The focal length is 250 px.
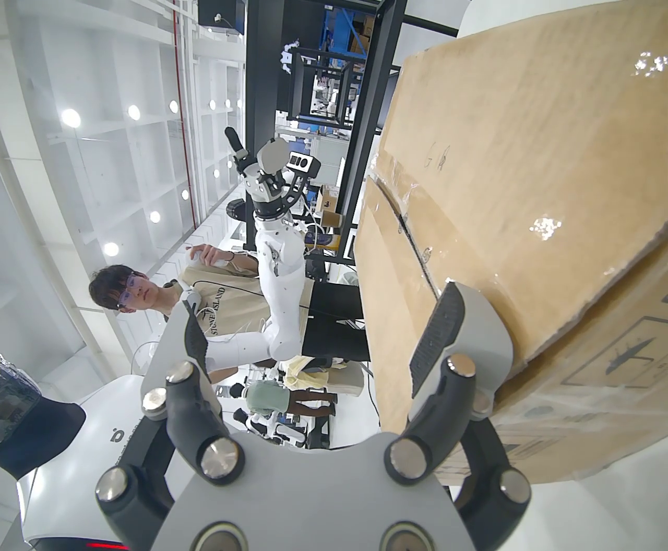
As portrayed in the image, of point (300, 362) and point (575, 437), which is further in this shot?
point (300, 362)

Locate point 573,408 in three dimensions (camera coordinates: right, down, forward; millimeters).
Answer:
(97, 52, 90)

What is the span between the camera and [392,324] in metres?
0.188

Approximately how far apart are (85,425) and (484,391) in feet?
1.782

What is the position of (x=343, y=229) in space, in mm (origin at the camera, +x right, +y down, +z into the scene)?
(67, -154, 898)

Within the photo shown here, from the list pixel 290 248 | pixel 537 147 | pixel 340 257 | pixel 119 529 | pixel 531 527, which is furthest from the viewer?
pixel 340 257

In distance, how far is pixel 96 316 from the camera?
6.893 ft

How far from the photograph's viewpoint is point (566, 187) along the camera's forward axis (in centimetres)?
7.1

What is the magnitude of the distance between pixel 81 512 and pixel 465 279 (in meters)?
0.516

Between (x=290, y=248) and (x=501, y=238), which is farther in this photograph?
(x=290, y=248)

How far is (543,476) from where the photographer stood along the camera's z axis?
0.147 metres

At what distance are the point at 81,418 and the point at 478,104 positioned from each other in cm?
60.8

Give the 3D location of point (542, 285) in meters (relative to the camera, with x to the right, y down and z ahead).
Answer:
(0.068, 0.003, 0.075)

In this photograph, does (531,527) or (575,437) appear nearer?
(575,437)

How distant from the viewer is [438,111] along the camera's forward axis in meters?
0.160

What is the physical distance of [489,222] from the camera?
0.102 metres

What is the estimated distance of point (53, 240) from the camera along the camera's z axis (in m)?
1.855

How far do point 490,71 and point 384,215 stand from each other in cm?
13.8

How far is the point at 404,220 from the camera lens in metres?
0.191

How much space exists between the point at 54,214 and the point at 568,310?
8.894ft

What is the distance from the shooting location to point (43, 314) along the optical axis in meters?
1.904

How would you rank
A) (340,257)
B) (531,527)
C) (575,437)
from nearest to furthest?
(575,437) → (531,527) → (340,257)
